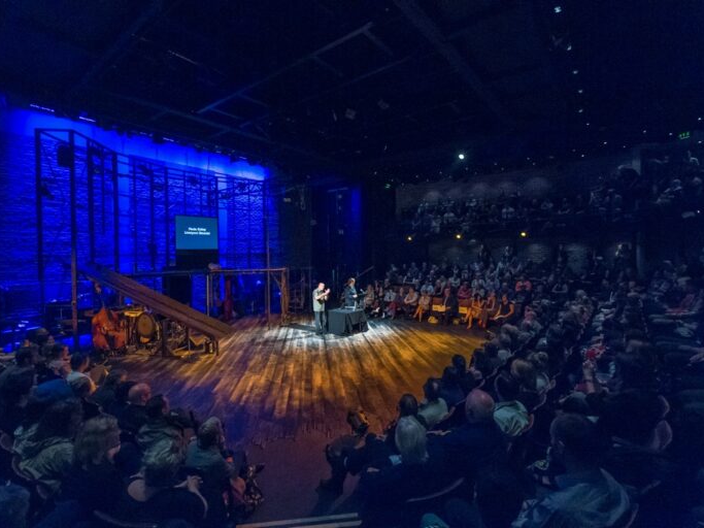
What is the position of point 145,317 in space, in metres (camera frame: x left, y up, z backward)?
(5.26, -1.35, -8.49)

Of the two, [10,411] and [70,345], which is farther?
[70,345]

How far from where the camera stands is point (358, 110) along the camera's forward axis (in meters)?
10.4

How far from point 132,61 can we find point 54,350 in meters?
6.66

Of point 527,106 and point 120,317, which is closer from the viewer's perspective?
point 120,317

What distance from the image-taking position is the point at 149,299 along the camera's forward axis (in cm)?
791

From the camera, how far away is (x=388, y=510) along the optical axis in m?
2.17

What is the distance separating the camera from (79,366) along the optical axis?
14.1 ft

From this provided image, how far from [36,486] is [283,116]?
1036cm

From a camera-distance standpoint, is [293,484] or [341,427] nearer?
[293,484]

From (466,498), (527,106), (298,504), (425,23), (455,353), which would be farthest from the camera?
(527,106)

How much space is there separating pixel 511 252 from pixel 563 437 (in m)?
13.5

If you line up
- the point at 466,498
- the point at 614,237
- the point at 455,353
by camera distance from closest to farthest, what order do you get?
1. the point at 466,498
2. the point at 455,353
3. the point at 614,237

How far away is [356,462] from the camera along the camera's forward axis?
9.26ft

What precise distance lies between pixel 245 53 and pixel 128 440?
24.7 ft

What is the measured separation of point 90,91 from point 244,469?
1068cm

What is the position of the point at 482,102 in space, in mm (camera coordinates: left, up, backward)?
(-3847, 4741, -9785)

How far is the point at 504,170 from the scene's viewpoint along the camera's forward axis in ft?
46.9

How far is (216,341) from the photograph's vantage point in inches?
318

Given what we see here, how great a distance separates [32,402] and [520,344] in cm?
574

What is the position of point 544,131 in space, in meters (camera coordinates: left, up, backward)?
(-6.20, 4.26, -10.71)

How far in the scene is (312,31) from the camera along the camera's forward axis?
21.9 ft

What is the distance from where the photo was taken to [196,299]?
43.9ft
